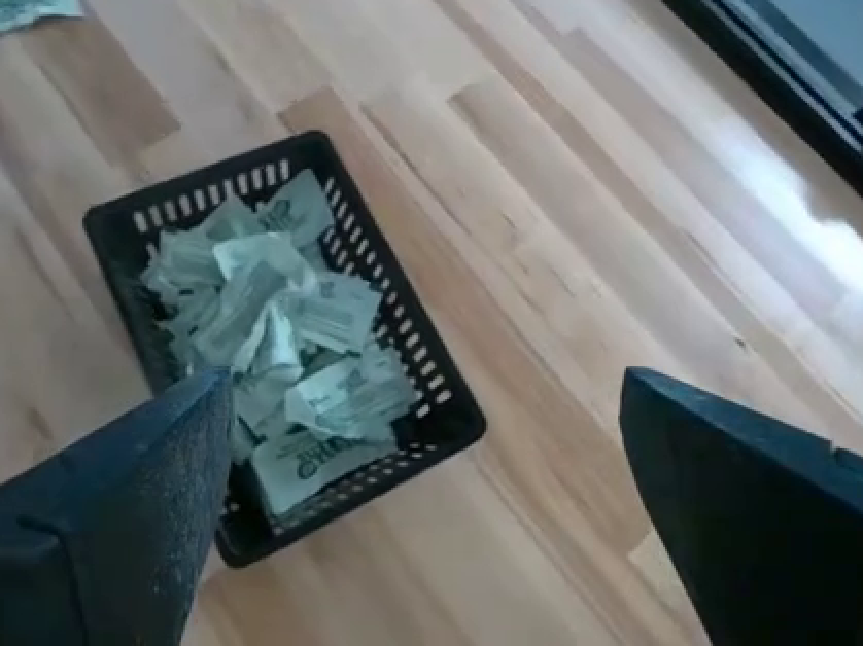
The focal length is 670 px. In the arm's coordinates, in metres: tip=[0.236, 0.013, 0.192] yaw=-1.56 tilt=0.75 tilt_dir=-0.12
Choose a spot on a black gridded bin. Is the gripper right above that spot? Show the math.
Black gridded bin: at (441, 426)
Spot straight below the gripper: (350, 483)
Error right in the picture: about 0.039 m
Error up in the picture: about 0.025 m
Picture right, in the arm's axes = (cos(yaw), sin(yaw)) = (cos(-1.56), sin(-1.56)) = (0.011, -1.000)
Picture up, in the arm's axes = (-sin(yaw), cos(yaw)) = (1.000, 0.011)
Move = error right * picture right + error up * picture up = 0.039 * (0.011, -1.000) + 0.025 * (1.000, 0.011) = (0.025, -0.039) m
New position = tip + move = (0.236, 0.013) + (0.025, -0.039) = (0.261, -0.026) m
Length of the move = sqrt(0.025^2 + (-0.039)^2) = 0.046 m
Lined up (within 0.02 m)? 0.046 >= 0.02, so no
